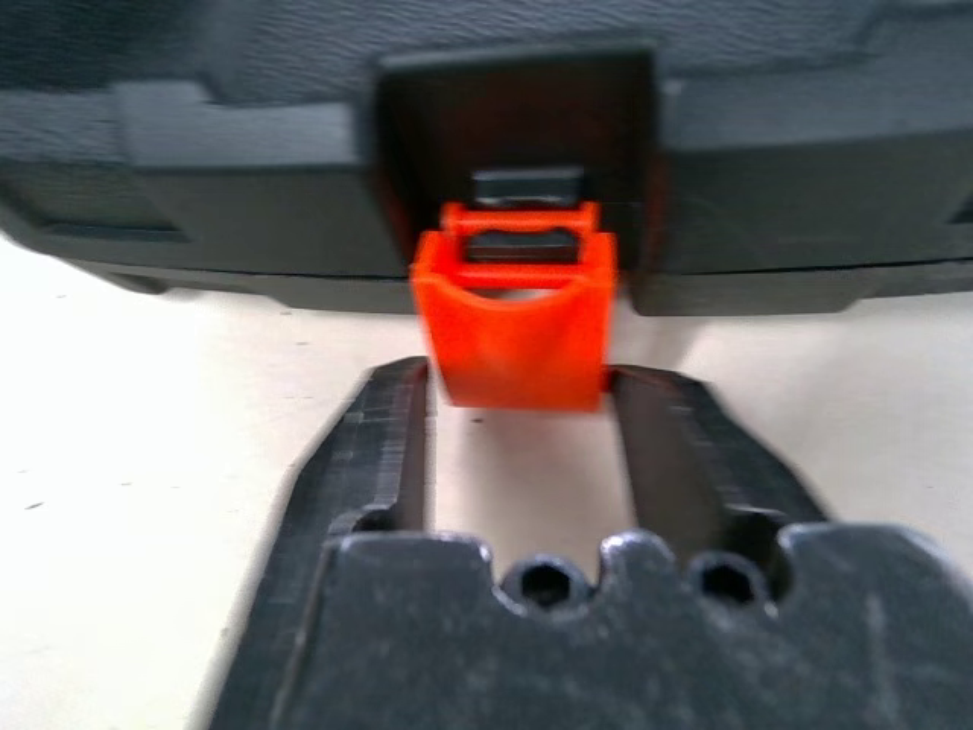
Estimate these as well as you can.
I'd like the distance from the camera to the latch at (519, 327).
[A] 19 cm
[B] 42 cm
[C] 9 cm
C
How wide is the latch at (519, 327), so I know how far to open the claw?
[A] 12 cm
[B] 6 cm
[C] 24 cm
[D] 3 cm
D
